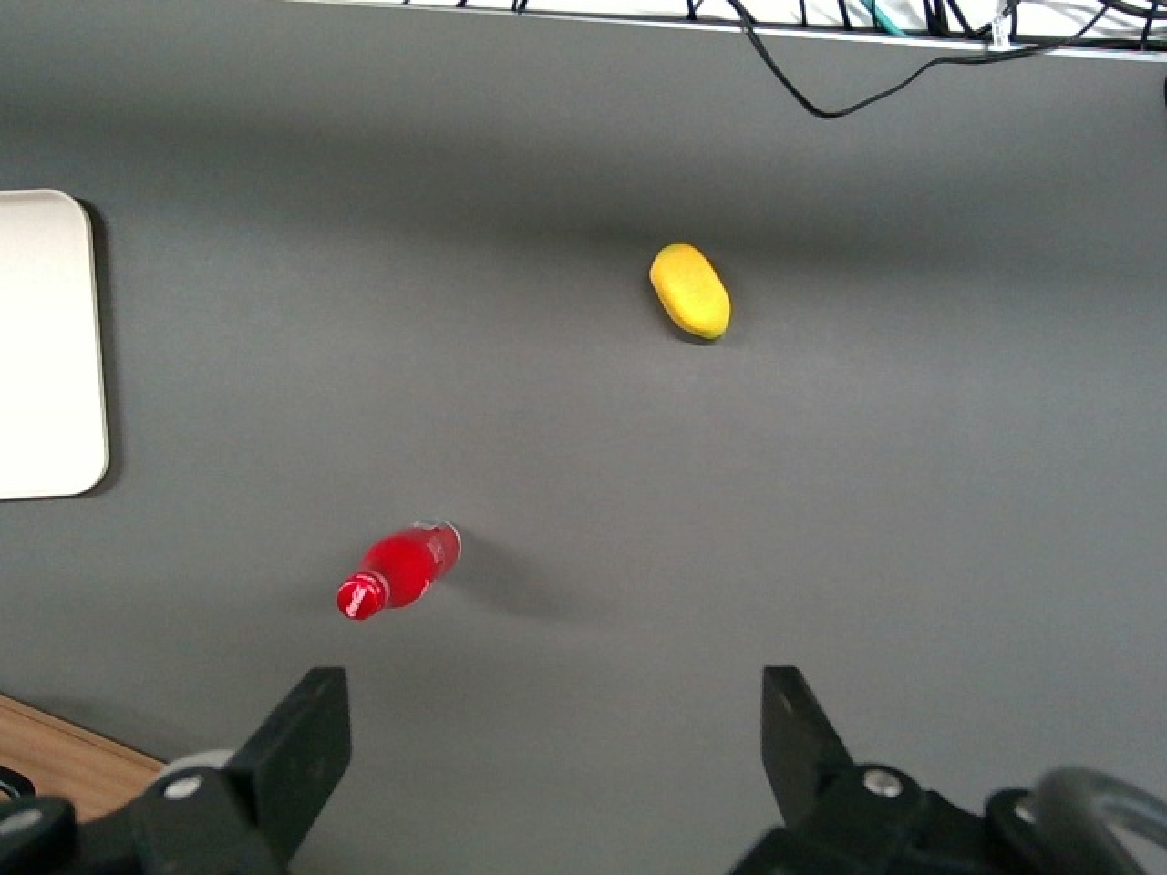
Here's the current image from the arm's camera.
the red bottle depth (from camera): 0.509m
